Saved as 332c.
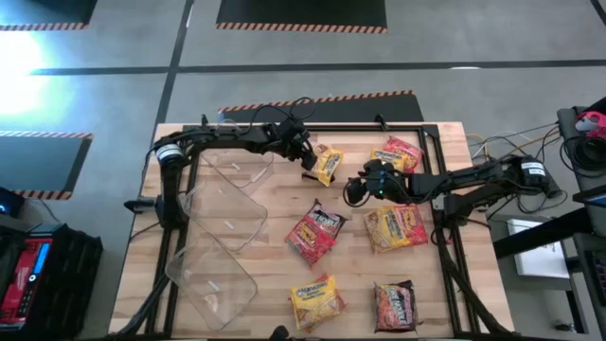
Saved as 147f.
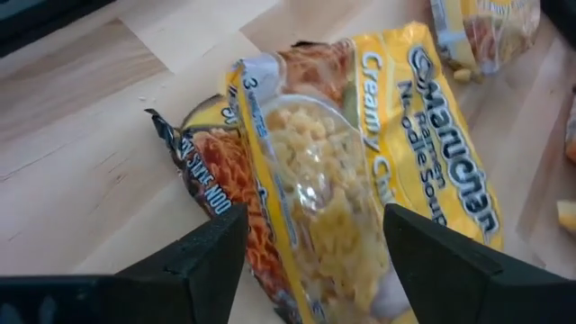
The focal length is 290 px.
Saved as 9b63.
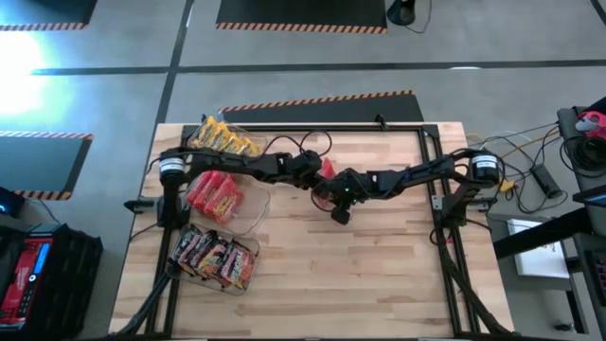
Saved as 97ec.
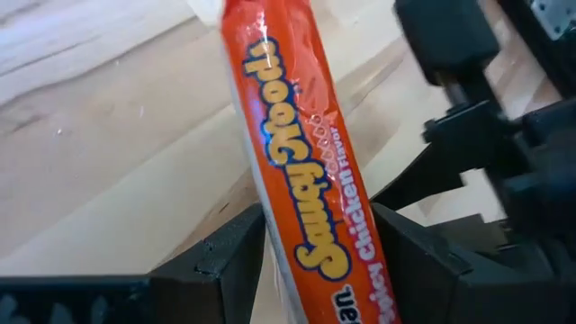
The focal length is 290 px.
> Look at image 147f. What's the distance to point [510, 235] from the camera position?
239 mm.
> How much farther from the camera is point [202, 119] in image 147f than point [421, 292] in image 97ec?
65 mm.
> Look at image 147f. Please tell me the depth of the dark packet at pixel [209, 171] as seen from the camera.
124 mm.
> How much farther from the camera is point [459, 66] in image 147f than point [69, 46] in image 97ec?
100 mm.
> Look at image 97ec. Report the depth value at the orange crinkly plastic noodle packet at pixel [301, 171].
76 mm.
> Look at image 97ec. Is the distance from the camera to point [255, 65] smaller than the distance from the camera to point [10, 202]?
Yes.
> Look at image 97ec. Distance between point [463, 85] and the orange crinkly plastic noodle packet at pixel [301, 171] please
97 mm.
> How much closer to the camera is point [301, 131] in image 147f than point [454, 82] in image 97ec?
25 mm.
